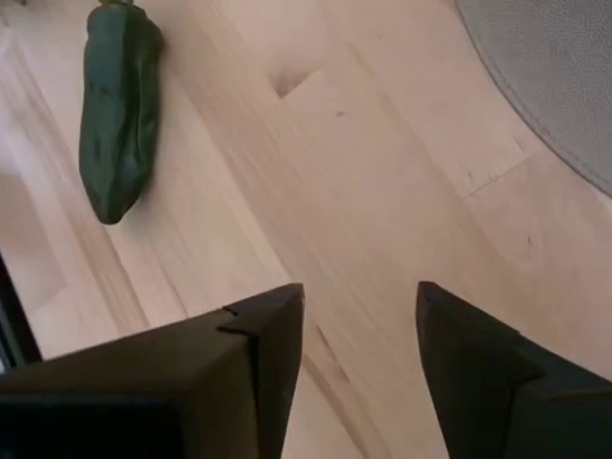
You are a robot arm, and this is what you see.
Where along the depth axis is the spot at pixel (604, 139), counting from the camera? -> Approx. 17.6 cm.
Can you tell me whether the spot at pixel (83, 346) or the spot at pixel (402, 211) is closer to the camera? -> The spot at pixel (402, 211).
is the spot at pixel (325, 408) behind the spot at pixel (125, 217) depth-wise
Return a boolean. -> False
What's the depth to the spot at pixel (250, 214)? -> Approx. 23.7 cm.
